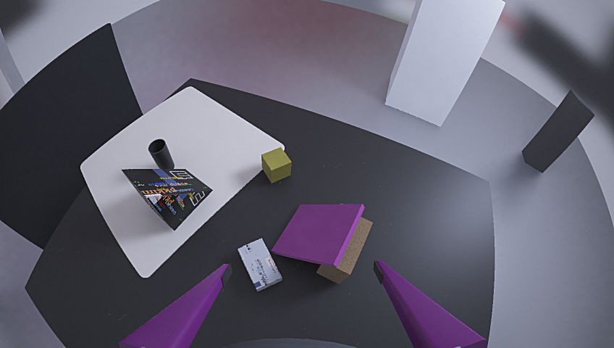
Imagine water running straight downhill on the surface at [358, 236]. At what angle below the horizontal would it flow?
0°
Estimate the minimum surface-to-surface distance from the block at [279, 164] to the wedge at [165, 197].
0.091 m
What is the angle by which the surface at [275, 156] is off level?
0°
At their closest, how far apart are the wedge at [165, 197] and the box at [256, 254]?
0.101 m
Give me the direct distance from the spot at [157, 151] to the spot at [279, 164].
0.218 m
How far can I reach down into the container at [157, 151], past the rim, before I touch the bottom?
0.054 m
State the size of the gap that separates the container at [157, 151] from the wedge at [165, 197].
0.017 m
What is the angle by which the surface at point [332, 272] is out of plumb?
0°
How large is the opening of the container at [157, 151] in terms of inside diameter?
0.029 m
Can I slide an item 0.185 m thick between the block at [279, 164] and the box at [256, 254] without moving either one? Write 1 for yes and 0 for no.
0
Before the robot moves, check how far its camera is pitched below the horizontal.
54°
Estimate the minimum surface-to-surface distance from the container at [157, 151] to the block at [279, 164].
0.159 m
